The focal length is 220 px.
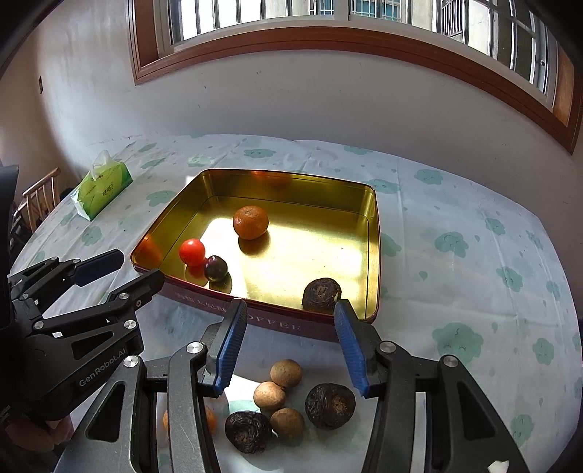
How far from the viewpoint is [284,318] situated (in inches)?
6.44

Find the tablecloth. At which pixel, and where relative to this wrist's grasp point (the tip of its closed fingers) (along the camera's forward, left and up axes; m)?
[474, 204], offset (0.187, -0.348, 0.118)

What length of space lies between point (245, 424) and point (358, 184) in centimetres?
26.8

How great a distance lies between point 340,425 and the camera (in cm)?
11.9

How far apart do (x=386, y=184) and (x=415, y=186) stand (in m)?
0.060

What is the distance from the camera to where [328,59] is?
0.397 meters

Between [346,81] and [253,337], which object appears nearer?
[253,337]

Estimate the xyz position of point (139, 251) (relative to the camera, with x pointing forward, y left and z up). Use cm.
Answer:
(19.9, 16.0, -0.5)

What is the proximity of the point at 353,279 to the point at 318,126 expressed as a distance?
0.475m

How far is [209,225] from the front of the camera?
0.286m

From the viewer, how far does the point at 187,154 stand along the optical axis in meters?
0.450

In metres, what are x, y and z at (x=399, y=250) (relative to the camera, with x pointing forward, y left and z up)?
(0.250, -0.131, -0.004)

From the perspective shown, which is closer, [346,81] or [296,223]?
[296,223]

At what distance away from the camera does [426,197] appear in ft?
1.062

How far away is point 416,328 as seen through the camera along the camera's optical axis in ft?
0.603

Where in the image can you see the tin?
[375, 255]

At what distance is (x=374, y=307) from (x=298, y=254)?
0.382ft

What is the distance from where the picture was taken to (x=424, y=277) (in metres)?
0.222

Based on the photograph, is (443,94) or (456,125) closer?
(443,94)
